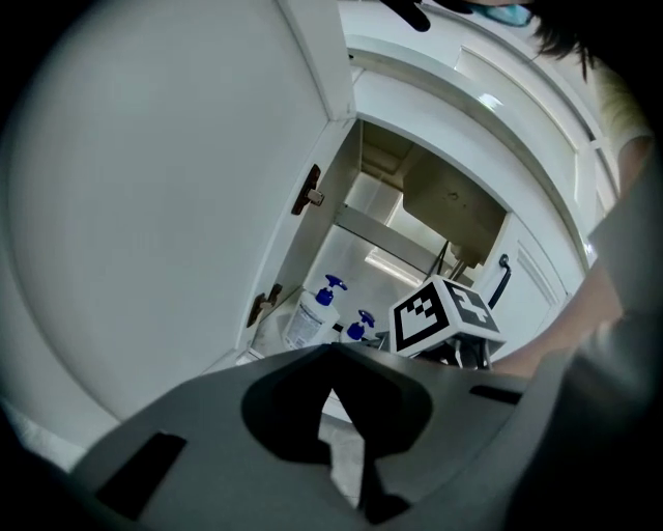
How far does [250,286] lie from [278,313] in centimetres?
25.4

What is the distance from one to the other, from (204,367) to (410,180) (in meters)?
0.565

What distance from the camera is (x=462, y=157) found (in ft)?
0.460

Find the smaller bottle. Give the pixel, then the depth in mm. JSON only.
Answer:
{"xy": [357, 329], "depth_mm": 280}

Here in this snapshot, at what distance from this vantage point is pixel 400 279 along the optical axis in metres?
0.628

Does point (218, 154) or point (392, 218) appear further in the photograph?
point (392, 218)

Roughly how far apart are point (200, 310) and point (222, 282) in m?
0.032

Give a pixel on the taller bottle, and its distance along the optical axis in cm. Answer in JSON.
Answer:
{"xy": [312, 316], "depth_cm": 28.0}

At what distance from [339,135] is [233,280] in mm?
201

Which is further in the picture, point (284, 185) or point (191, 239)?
point (284, 185)

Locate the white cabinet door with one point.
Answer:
(156, 208)

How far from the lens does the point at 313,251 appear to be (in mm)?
528

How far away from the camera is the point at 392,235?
1.861 feet

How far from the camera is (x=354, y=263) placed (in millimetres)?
641

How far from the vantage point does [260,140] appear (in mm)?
80

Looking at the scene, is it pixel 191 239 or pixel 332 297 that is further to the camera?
pixel 332 297

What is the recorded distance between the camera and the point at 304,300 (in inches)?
11.56

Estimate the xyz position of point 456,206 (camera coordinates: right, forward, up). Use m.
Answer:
(0.243, 0.248, 0.117)

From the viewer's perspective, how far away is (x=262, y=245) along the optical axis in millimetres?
155

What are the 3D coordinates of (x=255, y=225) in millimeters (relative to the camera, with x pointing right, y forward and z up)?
(-68, 128, 36)
